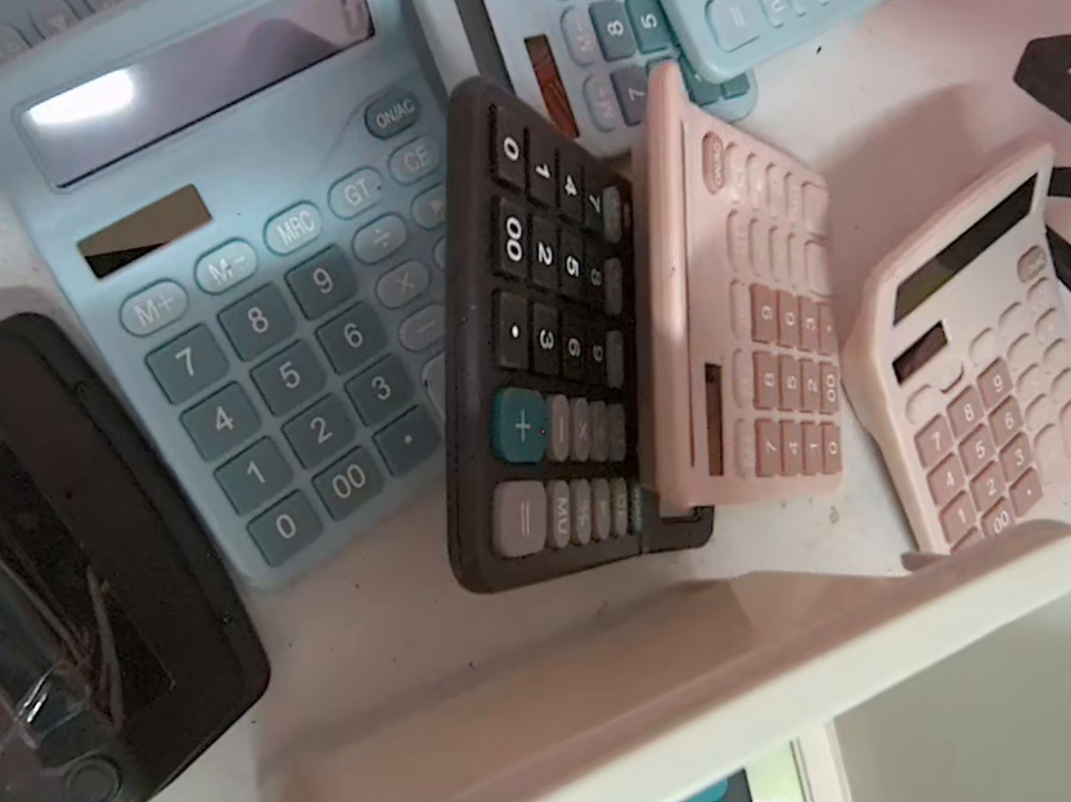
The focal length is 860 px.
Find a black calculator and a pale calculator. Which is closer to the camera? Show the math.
Black calculator: at (550, 509), depth ≈ 22.2 cm
Pale calculator: at (748, 406), depth ≈ 27.8 cm
Depths: 22.2 < 27.8
Closer: black calculator
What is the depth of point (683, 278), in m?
0.252
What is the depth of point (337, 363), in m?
0.250
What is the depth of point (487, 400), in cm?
20.5
